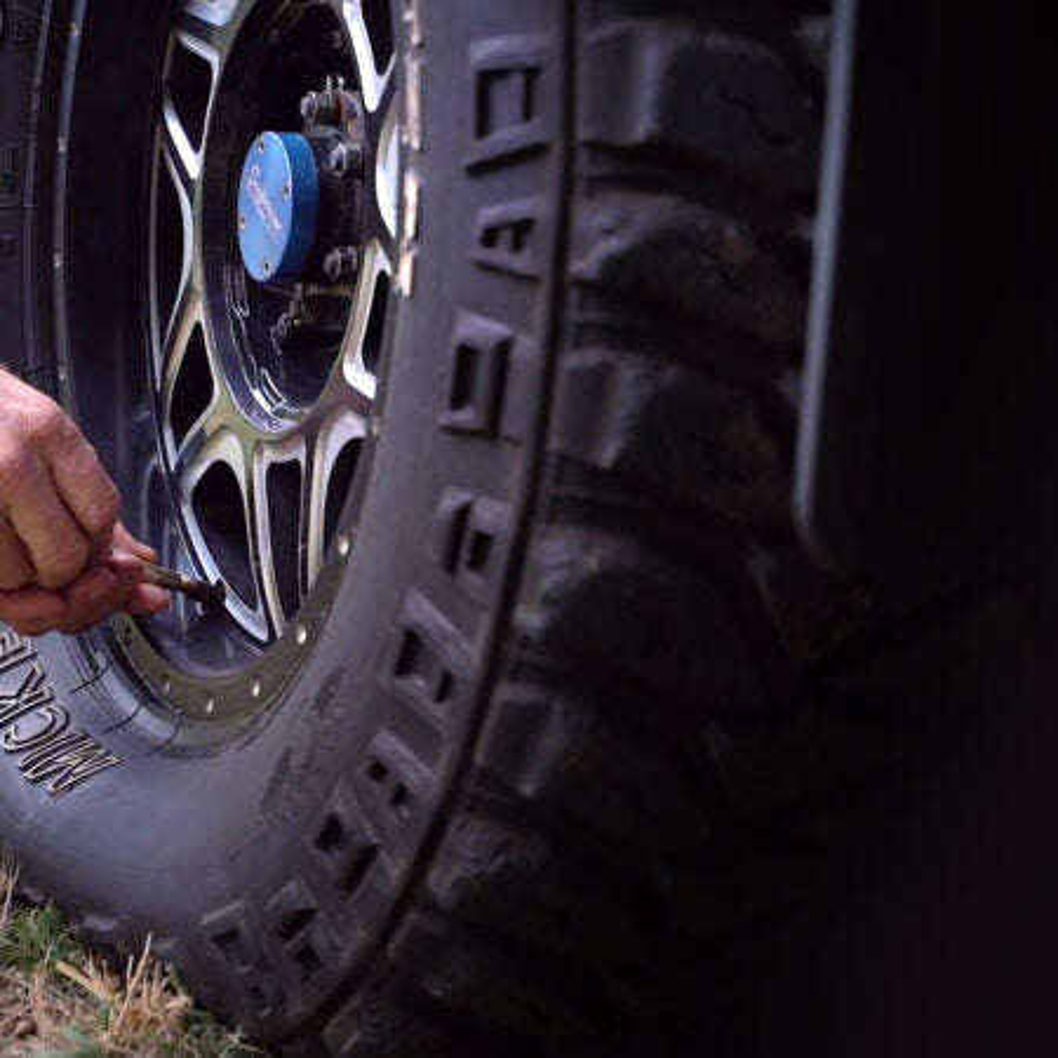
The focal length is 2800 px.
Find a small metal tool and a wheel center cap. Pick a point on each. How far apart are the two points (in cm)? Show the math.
Small metal tool: pixel (186, 586), depth ≈ 155.4 cm
Wheel center cap: pixel (278, 205), depth ≈ 147.9 cm
Difference in the image plane ≈ 21.1 cm
Depth difference = 155.4 - 147.9 = 7.5 cm
Total distance = √(difference in the image plane² + depth difference²) = √(21.1² + 7.5²) = 22.4 cm
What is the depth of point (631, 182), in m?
1.11
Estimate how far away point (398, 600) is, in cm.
120.0
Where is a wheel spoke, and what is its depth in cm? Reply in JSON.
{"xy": [243, 504], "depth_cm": 160.8}
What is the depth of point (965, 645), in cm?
115.7
